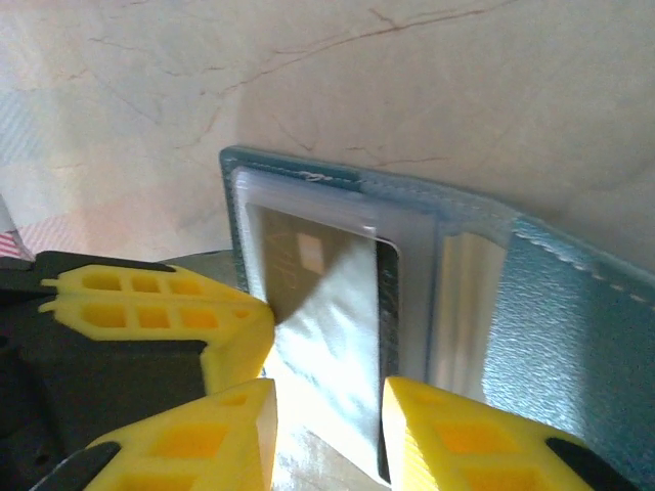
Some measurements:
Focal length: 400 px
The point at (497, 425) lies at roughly 68 millimetres from the camera.
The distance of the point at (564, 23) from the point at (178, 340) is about 103 millimetres.
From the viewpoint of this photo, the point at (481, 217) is 83 millimetres away.
